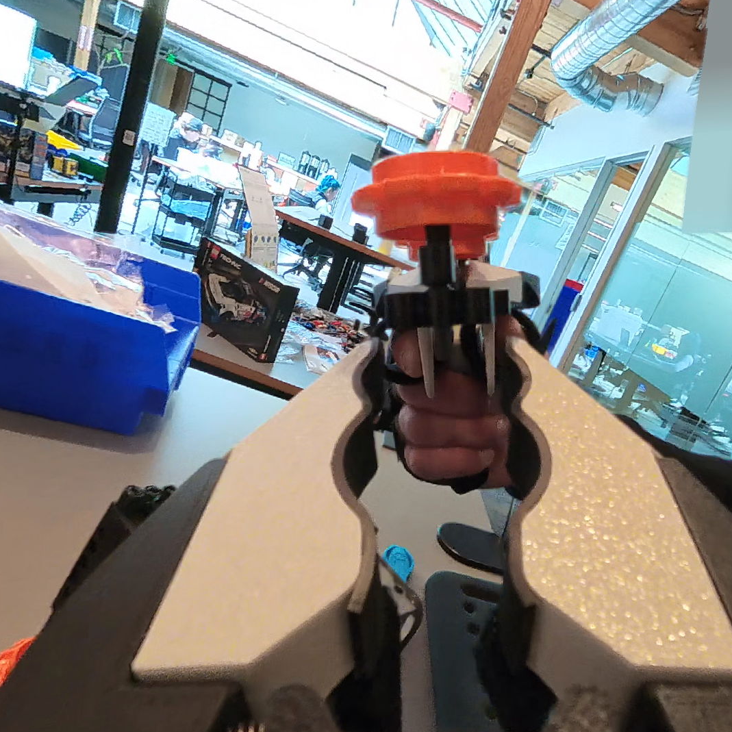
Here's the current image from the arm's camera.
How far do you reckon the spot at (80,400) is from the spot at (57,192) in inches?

128.7 inches

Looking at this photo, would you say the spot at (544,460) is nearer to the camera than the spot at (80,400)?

yes

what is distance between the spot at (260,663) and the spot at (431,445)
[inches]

9.1 inches

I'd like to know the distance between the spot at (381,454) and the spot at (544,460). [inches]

20.7 inches

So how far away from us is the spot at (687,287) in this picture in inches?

142.7 inches

